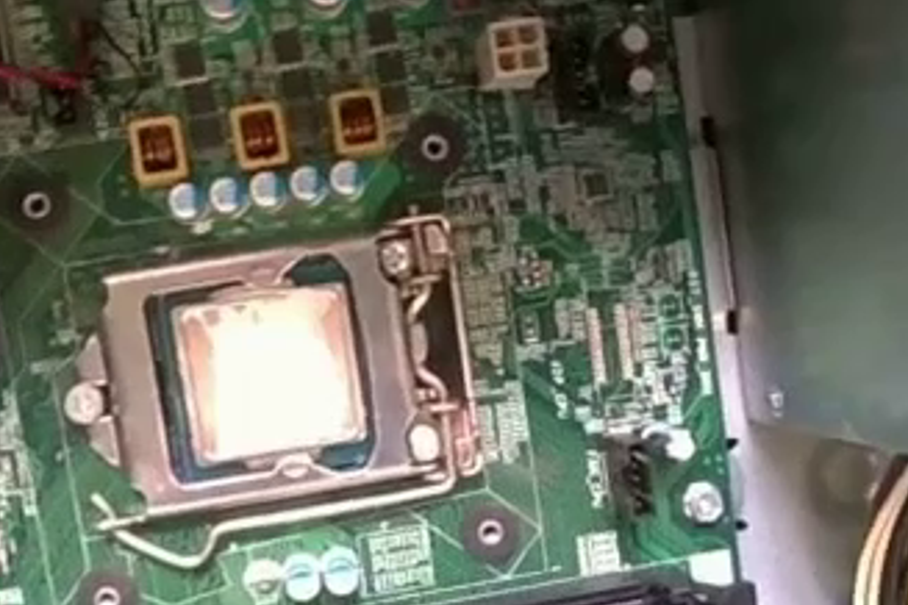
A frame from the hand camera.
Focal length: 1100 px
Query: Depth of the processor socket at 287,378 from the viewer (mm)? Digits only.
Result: 206
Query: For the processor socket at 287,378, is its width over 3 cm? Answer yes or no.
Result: yes
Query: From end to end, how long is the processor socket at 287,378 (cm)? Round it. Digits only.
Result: 8
